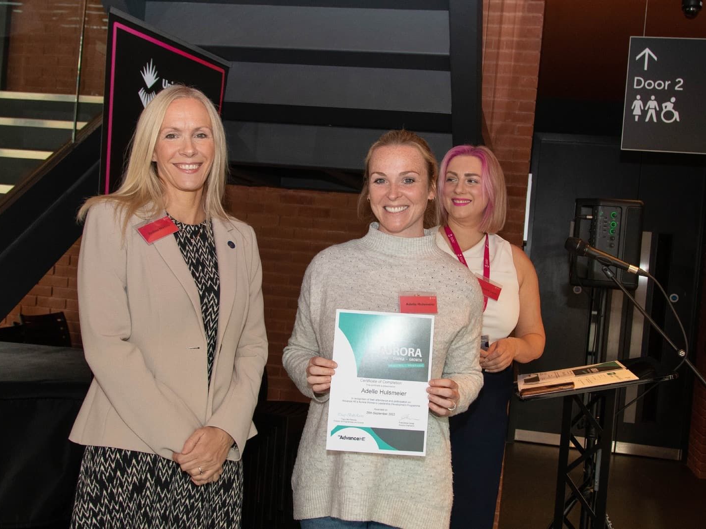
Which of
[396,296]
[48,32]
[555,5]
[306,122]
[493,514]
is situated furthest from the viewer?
[555,5]

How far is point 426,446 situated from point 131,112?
150cm

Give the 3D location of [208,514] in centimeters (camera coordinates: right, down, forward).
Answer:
(-38, 66, 192)

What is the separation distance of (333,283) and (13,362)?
311 cm

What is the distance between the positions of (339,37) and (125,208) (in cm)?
160

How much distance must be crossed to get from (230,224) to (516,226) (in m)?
2.61

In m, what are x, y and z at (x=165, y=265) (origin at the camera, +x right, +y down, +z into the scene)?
(-0.48, 0.00, 1.86)

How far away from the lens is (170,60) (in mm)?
2603

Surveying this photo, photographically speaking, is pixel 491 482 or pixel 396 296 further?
pixel 491 482

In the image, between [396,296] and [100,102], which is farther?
[100,102]

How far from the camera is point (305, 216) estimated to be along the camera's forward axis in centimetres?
586

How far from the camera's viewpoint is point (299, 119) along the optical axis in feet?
11.8

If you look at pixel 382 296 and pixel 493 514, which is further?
pixel 493 514

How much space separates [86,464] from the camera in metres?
1.82

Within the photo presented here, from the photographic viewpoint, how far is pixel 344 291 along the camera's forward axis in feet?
5.87

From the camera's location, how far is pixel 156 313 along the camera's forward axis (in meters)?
1.83

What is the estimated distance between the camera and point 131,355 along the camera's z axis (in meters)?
1.79

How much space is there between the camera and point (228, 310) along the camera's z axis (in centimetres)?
194

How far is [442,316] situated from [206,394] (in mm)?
639

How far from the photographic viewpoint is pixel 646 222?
7.05 m

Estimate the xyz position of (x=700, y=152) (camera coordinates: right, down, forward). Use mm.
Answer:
(1906, -618, 4008)

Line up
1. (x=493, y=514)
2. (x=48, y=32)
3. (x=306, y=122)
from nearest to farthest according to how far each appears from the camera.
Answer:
(x=493, y=514)
(x=48, y=32)
(x=306, y=122)

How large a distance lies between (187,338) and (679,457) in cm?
643
